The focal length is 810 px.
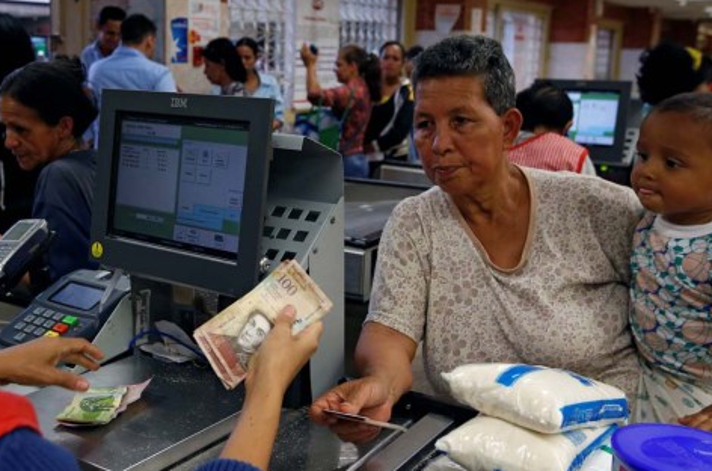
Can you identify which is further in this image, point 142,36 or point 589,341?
point 142,36

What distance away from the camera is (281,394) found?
886 mm

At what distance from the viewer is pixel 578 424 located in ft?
3.21

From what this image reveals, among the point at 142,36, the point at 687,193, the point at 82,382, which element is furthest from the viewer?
the point at 142,36

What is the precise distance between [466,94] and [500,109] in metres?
0.08

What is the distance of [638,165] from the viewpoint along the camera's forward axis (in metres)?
1.48

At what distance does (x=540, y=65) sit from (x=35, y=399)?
12239 mm

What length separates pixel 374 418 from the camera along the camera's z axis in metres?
1.19

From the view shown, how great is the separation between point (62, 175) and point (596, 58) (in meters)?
14.8

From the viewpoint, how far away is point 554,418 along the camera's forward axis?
0.93 meters

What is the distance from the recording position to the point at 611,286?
1488 mm

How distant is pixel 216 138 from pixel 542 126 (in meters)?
2.55

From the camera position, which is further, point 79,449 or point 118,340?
point 118,340

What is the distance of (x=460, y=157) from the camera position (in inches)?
56.8

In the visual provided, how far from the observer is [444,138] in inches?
56.8

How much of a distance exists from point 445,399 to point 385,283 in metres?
0.23

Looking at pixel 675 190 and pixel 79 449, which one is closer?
pixel 79 449

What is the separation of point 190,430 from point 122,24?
411 cm

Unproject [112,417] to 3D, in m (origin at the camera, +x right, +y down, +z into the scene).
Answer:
(-0.35, 0.26, 1.15)

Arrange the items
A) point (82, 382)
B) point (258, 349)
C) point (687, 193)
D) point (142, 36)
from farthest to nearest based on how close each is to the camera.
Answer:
point (142, 36)
point (687, 193)
point (82, 382)
point (258, 349)

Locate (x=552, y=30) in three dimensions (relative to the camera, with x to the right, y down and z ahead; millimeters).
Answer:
(3097, -3221, 13123)

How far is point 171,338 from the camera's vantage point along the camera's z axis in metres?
1.42

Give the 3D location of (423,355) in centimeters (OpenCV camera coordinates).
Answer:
(12, 22, 152)
